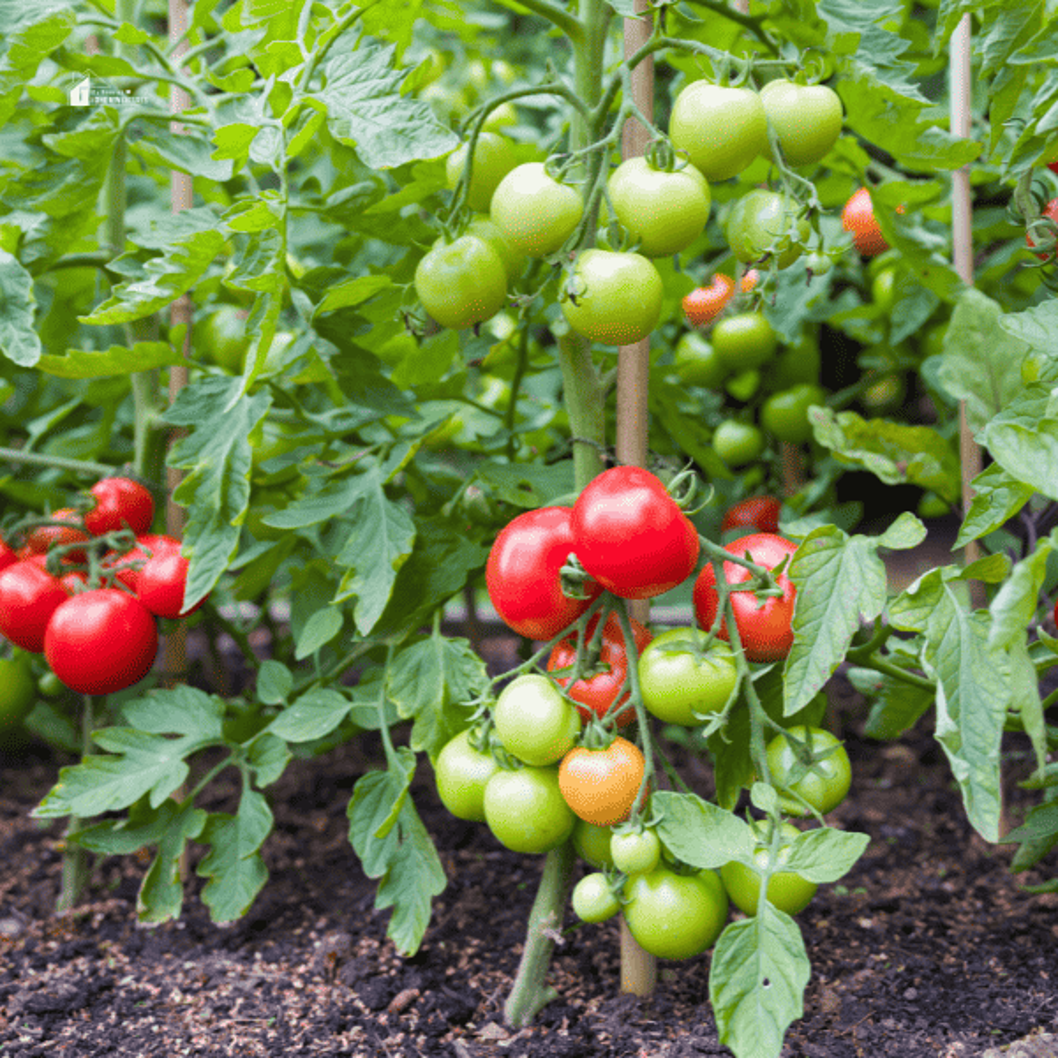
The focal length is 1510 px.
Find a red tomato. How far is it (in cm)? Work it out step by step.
Position in the image: (535, 573)
Opposite edges: (533, 512), (535, 639)
Size in pixels = sqrt((535 - 533)**2 + (639 - 512)**2) = 127 px
Physical size ~ 6.5 cm
Depth = focal length * physical size / size in pixels = 1510 * 6.5 / 127 = 77.3 cm
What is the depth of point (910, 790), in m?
1.163
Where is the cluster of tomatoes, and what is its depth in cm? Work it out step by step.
Position in the image: (588, 697)
Opposite edges: (609, 471), (648, 951)
Size in pixels = sqrt((648 - 609)**2 + (951 - 471)**2) = 482 px
Physical size ~ 23.8 cm
Depth = focal length * physical size / size in pixels = 1510 * 23.8 / 482 = 74.6 cm
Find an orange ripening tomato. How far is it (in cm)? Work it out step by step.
Position in the image: (602, 782)
Opposite edges: (573, 810), (637, 746)
Size in pixels = sqrt((637 - 573)**2 + (810 - 746)**2) = 91 px
Physical size ~ 4.4 cm
Depth = focal length * physical size / size in pixels = 1510 * 4.4 / 91 = 73.0 cm
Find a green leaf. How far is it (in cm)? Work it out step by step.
Position in the image: (395, 850)
Opposite edges: (395, 752), (415, 951)
Size in pixels = sqrt((415 - 395)**2 + (951 - 752)**2) = 200 px
Physical size ~ 11.3 cm
Depth = focal length * physical size / size in pixels = 1510 * 11.3 / 200 = 85.3 cm
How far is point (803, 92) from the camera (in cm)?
73.4
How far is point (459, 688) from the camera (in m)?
0.844
